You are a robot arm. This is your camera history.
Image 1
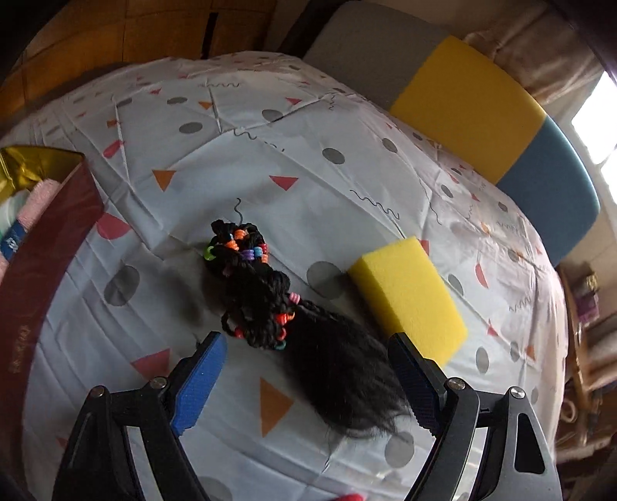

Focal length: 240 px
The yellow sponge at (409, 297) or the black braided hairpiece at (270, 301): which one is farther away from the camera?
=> the yellow sponge
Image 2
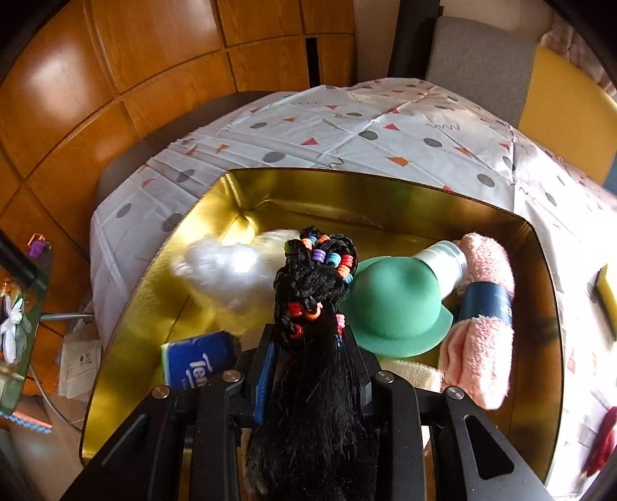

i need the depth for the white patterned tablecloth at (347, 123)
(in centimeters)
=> 32.6 centimeters
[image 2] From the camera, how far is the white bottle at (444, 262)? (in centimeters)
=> 13.0 centimeters
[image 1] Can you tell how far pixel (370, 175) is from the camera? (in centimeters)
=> 27.5 centimeters
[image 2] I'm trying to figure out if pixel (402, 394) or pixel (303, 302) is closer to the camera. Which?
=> pixel (402, 394)
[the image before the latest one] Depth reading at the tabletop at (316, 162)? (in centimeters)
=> 24.8 centimeters
